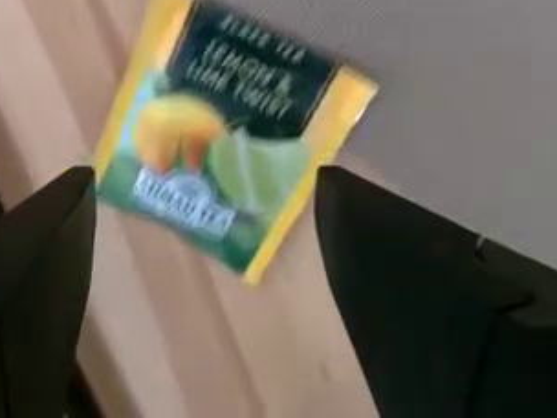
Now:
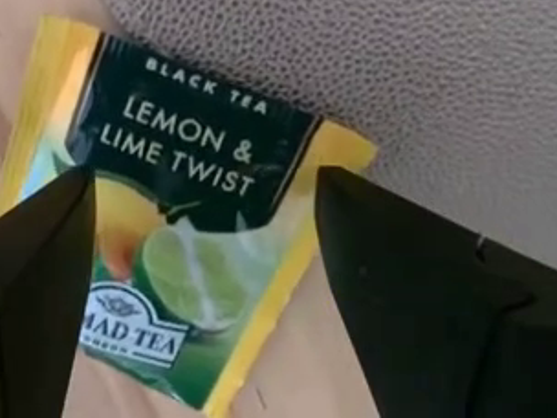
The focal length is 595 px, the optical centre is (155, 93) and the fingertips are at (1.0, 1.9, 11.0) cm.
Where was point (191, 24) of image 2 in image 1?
out of view
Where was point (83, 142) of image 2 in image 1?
[176, 72]
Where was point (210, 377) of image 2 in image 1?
[250, 250]
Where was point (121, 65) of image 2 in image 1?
[207, 20]
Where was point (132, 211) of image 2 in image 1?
[204, 122]
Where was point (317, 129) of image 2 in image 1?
[337, 72]
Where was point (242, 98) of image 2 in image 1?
[286, 48]
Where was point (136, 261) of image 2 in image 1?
[204, 159]
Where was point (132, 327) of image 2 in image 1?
[198, 206]
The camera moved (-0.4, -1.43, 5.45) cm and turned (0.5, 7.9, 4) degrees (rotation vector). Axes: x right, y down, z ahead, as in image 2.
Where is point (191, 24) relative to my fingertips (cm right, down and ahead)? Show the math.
In image 1: out of view, so can't triangulate
Depth ≈ 10.6 cm
Right of the camera = (x - centre x) · depth / focal length = (191 - 155) · 10.6 / 595 = 0.6 cm
Down from the camera = (y - centre y) · depth / focal length = (24 - 93) · 10.6 / 595 = -1.2 cm
From the fingertips = (right, down, depth) - fingertips = (0.6, -1.2, 10.6) - (1.0, 1.9, 11.0) = (-0.4, -3.1, -0.4) cm
If I closed now, would that point be between the fingertips? no
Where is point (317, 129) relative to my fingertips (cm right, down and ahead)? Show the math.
In image 1: (337, 72)
Lens distortion: small
Without the rotation = (337, 72) rotated by (-0.5, -7.9, -4) degrees = (249, 68)
Shift in x = 249 - 317 = -68 px
Pixels from centre = 249 - 155 = 94 px
Depth = (focal length · move right - pixels from centre · move ahead) / shift = (595 · (-0.4) - 94 · 5.45) / (-68) = (-238 - 512.3) / (-68) = -750.3 / (-68) = 11.0 cm
Right of the camera = (x - centre x) · depth / focal length = (317 - 155) · 11.0 / 595 = 3.0 cm
Down from the camera = (y - centre y) · depth / focal length = (129 - 93) · 11.0 / 595 = 0.7 cm
From the fingertips = (right, down, depth) - fingertips = (3.0, 0.7, 11.0) - (1.0, 1.9, 11.0) = (2.0, -1.2, 0.0) cm
If I closed now, would that point be between the fingertips? maybe
